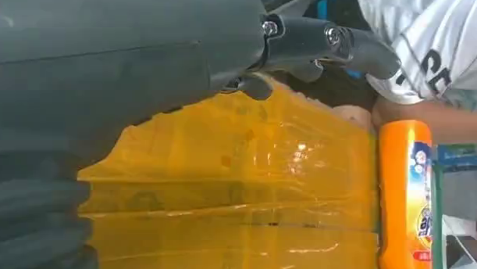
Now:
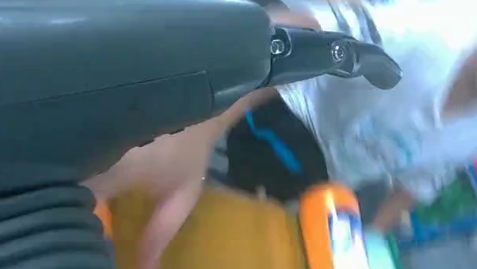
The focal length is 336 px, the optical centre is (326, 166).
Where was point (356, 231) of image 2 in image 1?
[428, 168]
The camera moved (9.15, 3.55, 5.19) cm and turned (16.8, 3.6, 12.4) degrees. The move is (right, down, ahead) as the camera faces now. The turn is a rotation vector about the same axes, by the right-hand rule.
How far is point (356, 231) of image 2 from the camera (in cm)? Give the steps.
Match in image 1: (428, 168)
Lens distortion: small
Corrected for the turn = (428, 168) rotated by (-16.8, -3.6, -12.4) degrees = (417, 247)
Parallax in x = 417 - 356 = 61 px
Pixels from centre = 417 - 326 = 91 px
Depth = (focal length × move right - pixels from centre × move ahead) / parallax = (336 × 9.15 - 91 × 5.19) / 61 = (3074.4 - 472.29) / 61 = 2602.11 / 61 = 42.7 cm
